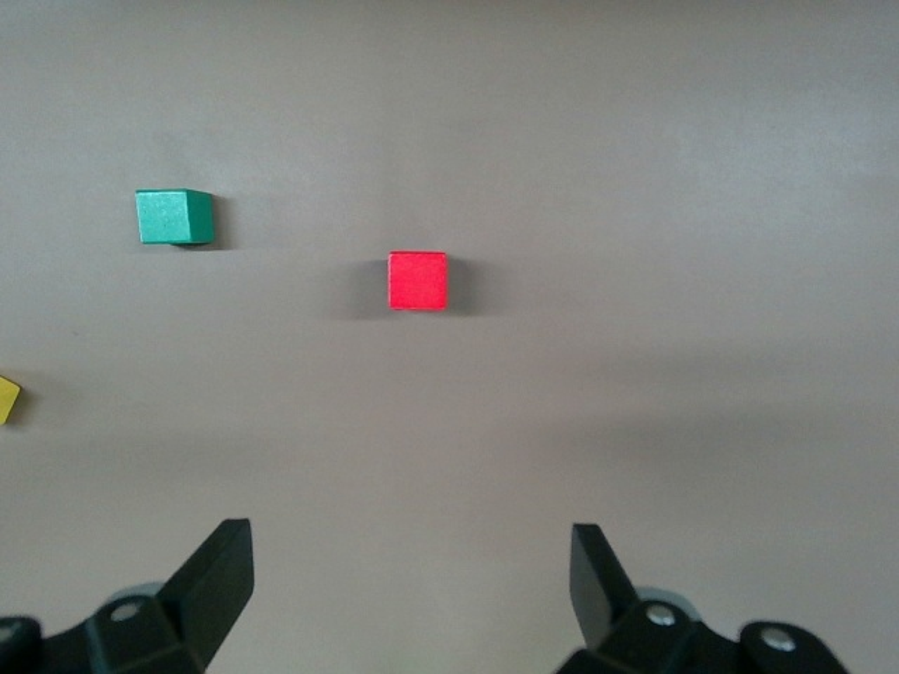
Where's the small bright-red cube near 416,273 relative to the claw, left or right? left
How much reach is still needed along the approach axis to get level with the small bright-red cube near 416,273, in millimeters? 355
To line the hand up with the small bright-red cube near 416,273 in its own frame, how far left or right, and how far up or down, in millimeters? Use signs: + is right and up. [-20, 81]
